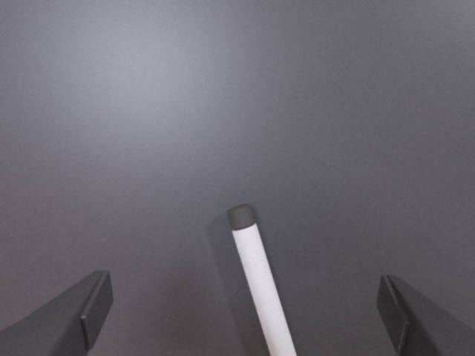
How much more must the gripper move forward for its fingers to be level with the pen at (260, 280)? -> Approx. 0.044 metres
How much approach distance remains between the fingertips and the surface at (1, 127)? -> Approx. 0.074 metres
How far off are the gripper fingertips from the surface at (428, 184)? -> Approx. 0.107 metres
